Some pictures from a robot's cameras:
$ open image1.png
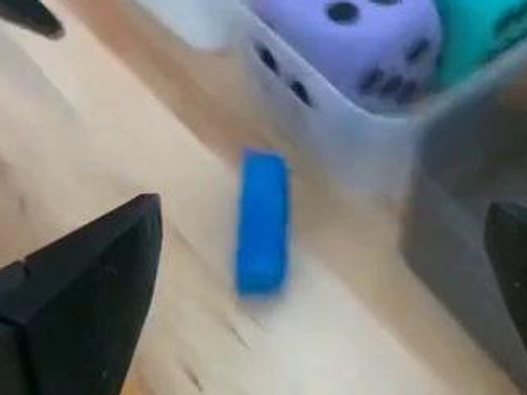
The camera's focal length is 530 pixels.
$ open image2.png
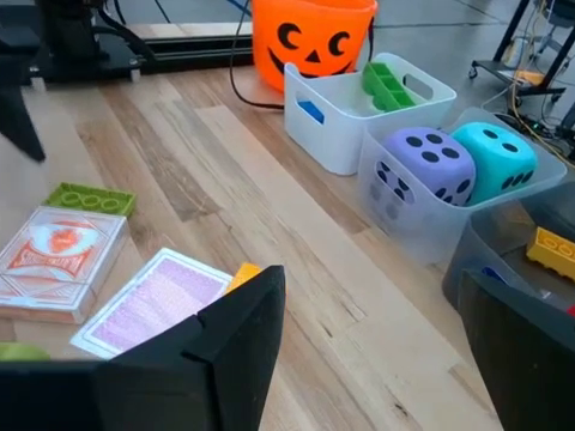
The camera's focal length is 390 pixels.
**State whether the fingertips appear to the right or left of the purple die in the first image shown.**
left

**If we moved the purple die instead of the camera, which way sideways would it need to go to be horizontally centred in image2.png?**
left

